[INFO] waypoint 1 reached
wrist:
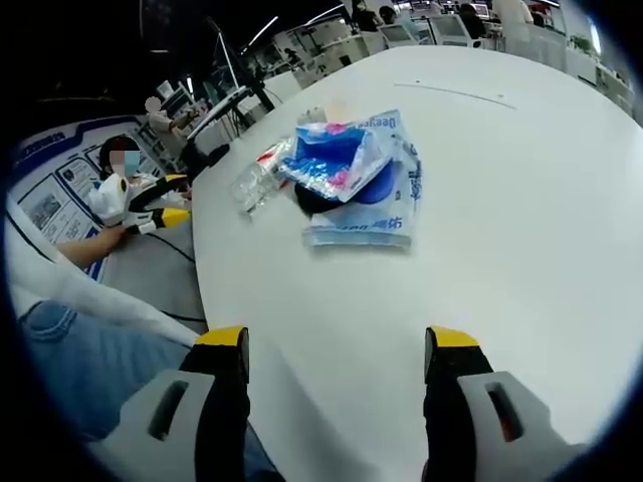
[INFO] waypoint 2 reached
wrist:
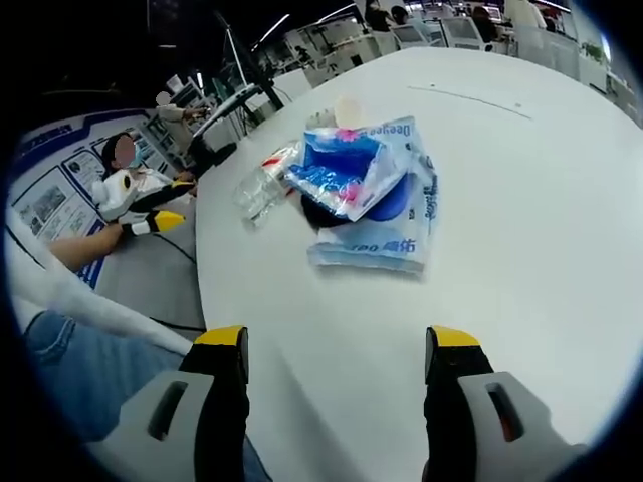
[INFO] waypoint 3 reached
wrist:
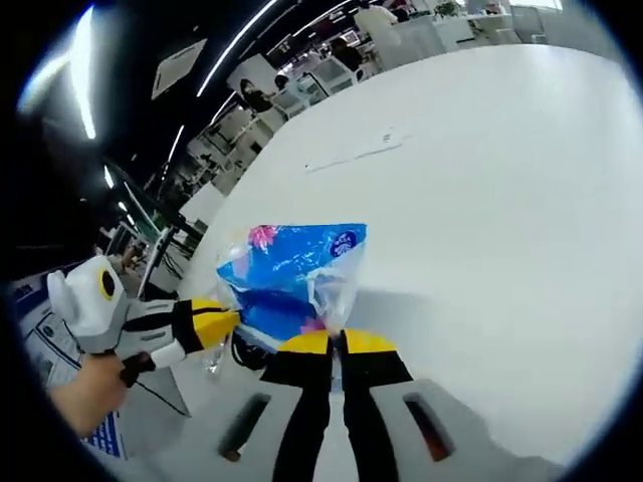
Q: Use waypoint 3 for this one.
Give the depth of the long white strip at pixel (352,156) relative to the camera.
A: 377 millimeters
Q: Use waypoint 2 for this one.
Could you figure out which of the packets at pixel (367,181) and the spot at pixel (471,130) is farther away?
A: the spot at pixel (471,130)
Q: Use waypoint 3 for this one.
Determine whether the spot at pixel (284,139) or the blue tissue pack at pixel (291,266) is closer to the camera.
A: the blue tissue pack at pixel (291,266)
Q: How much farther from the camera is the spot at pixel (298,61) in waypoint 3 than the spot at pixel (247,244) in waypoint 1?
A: 2298 millimeters
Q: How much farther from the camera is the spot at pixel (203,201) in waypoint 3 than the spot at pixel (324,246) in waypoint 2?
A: 1768 millimeters
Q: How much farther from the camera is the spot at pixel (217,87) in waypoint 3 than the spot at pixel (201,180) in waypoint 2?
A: 3136 millimeters
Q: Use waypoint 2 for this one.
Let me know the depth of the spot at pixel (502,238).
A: 141 millimeters
